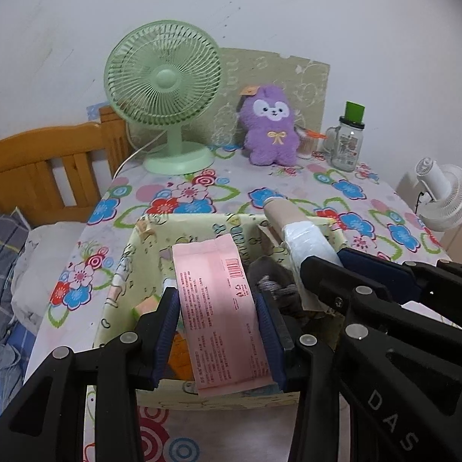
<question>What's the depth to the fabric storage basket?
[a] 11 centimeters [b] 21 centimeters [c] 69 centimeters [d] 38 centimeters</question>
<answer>b</answer>
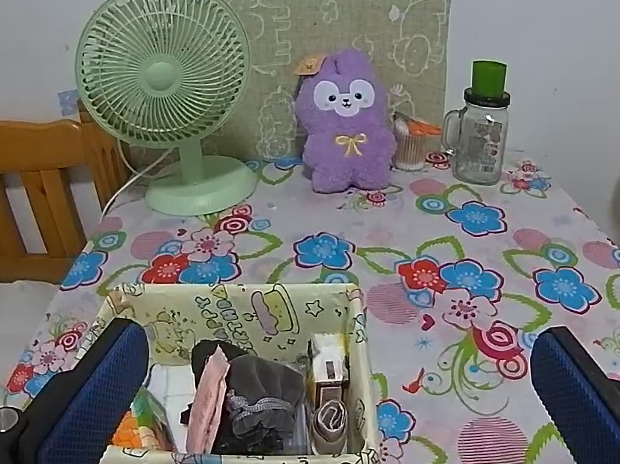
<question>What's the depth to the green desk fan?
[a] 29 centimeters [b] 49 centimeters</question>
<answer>b</answer>
